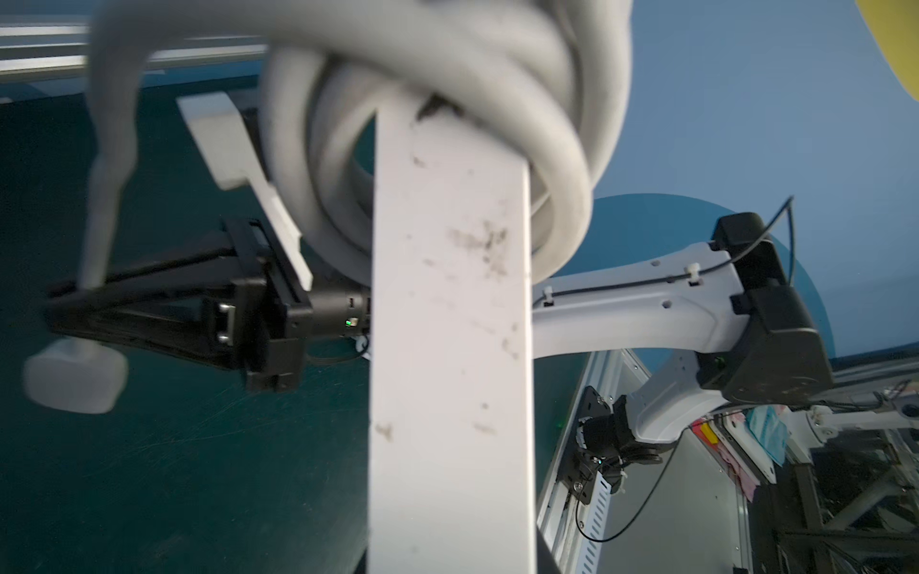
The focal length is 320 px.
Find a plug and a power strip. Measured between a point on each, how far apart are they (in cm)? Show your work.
Plug: pixel (74, 374), depth: about 14.7 cm
Power strip: pixel (448, 323), depth: about 5.2 cm
Offset across the image: about 17.4 cm
Depth offset = 14.7 - 5.2 = 9.5 cm
Straight-line distance = sqrt(offset across the image^2 + depth offset^2) = sqrt(17.4^2 + 9.5^2) = 19.8 cm
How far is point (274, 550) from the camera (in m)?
0.29
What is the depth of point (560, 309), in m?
0.25
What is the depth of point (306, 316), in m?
0.17
